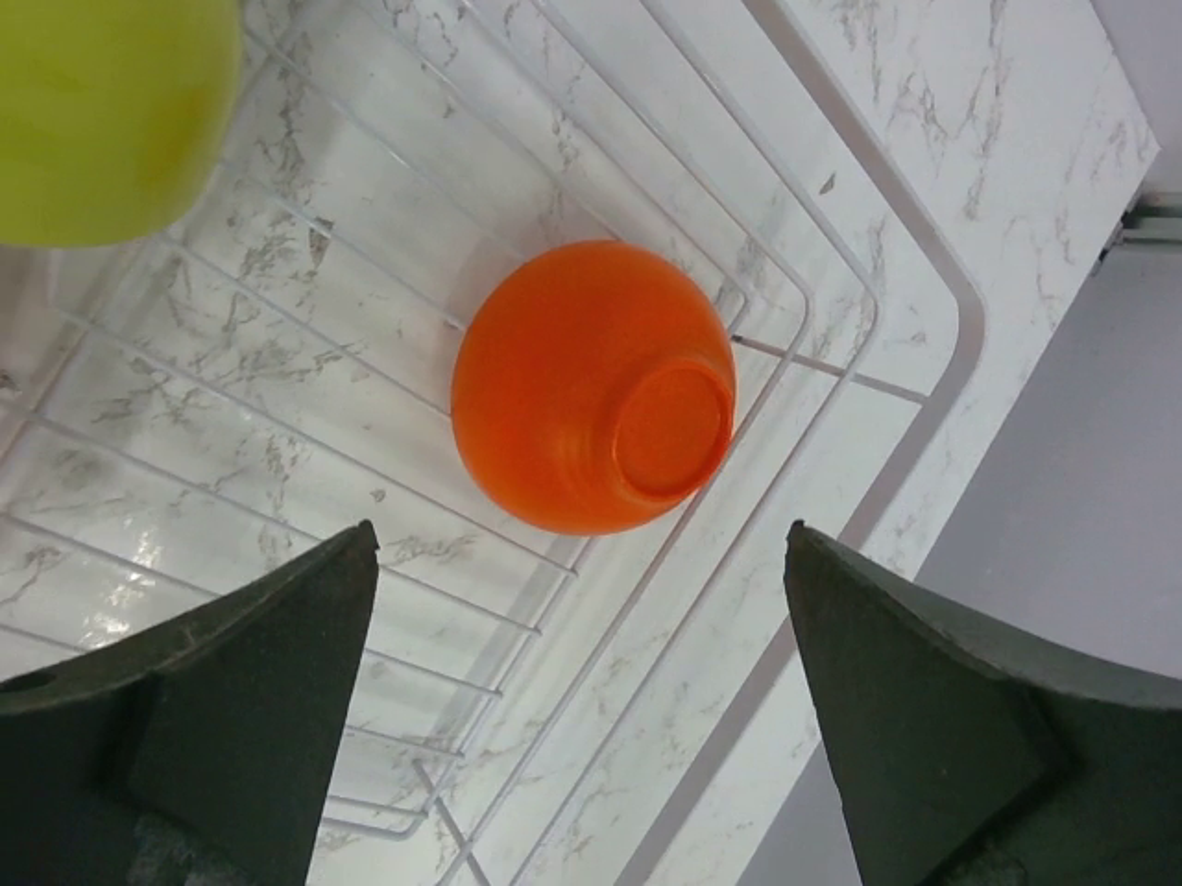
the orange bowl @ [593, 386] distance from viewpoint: 22.0 centimetres
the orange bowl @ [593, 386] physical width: 9.5 centimetres
